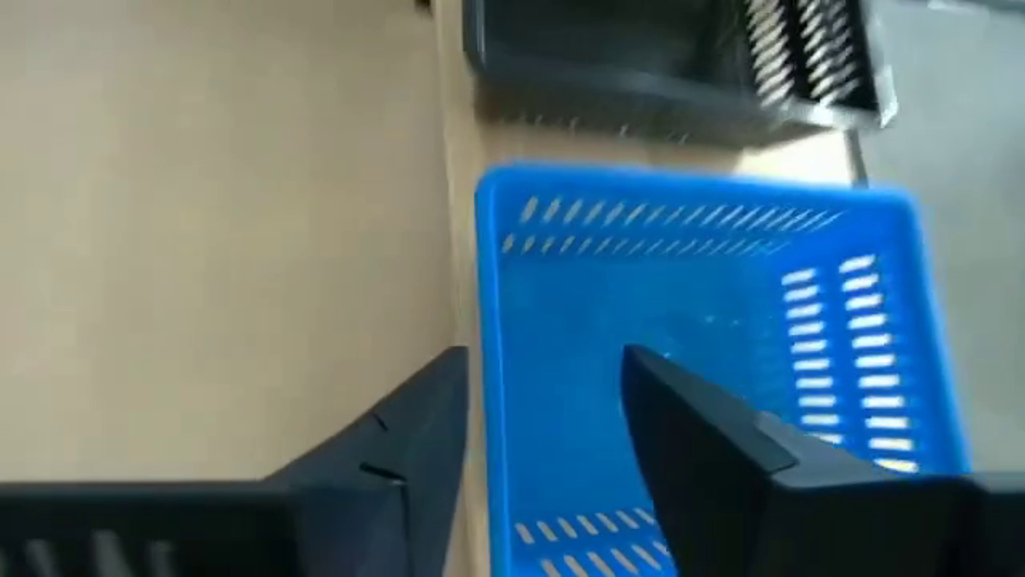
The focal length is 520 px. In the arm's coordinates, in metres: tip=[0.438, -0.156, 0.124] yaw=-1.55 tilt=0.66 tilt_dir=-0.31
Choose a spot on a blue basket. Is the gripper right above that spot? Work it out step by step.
Blue basket: pixel (705, 273)
Going straight down, the gripper lands at: (465, 405)
Offset right in the image ≈ 0.111 m
Offset up in the image ≈ 0.063 m
Image right, in the arm's axes = (cos(yaw), sin(yaw)) = (cos(-1.55), sin(-1.55)) = (0.021, -1.000)
Image up, in the arm's axes = (-sin(yaw), cos(yaw)) = (1.000, 0.021)
Move = offset right × image right + offset up × image up = 0.111 × (0.021, -1.000) + 0.063 × (1.000, 0.021) = (0.065, -0.110) m
Goal = tip + move = (0.438, -0.156) + (0.065, -0.110) = (0.503, -0.266) m
Length of the move = √(0.065² + (-0.110)²) = 0.128 m
Lined up (within 0.02 m)? 0.128 ≥ 0.02, so no
